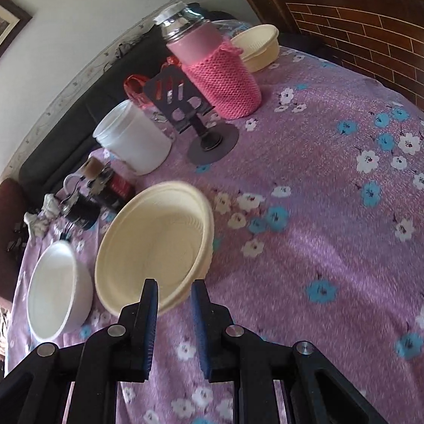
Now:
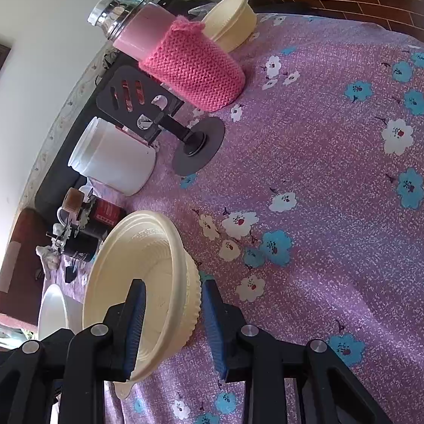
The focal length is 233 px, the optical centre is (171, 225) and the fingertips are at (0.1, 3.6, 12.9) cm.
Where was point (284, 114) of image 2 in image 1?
[289, 133]
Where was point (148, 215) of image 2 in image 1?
[178, 185]
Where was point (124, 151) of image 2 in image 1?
[148, 135]
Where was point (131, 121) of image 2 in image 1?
[168, 112]
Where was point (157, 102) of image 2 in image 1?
[191, 102]
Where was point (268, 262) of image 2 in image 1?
[268, 230]
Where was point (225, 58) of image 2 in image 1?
[251, 80]
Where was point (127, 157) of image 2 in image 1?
[148, 141]
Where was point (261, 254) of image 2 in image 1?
[264, 223]
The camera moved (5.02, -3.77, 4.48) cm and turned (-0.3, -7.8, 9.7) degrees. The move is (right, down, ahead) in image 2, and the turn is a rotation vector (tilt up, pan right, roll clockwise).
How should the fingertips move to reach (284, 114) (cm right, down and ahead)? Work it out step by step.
In image 1: (289, 133)
Lens distortion: too large to triangulate
Depth ≈ 16.3 cm
Right of the camera ≈ 9.5 cm
Down from the camera ≈ -9.4 cm
From the fingertips = (right, down, depth) − fingertips = (9.5, -9.4, 16.3) − (0.1, 3.6, 12.9) = (9.4, -13.0, 3.4) cm
Would closing now pinch that exact spot? no
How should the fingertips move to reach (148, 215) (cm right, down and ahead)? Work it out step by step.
In image 1: (178, 185)
Lens distortion: small
With the camera's turn undone = (178, 185) rotated by (0.3, 7.8, -9.7) degrees = (203, 180)
Parallax in x = 203 − 148 = 55 px
Pixels from centre = 203 − 171 = 32 px
Depth = (focal length × move right − pixels from centre × move ahead) / parallax = (233 × 5.02 − 32 × 4.48) / 55 = (1169.66 − 143.36) / 55 = 1026.3 / 55 = 18.7 cm
Right of the camera = (x − centre x) × depth / focal length = (148 − 171) × 18.7 / 233 = -1.8 cm
Down from the camera = (y − centre y) × depth / focal length = (215 − 225) × 18.7 / 233 = -0.8 cm
From the fingertips = (right, down, depth) − fingertips = (-1.8, -0.8, 18.7) − (0.1, 3.6, 12.9) = (-1.9, -4.4, 5.8) cm
Would closing now pinch that exact spot? no
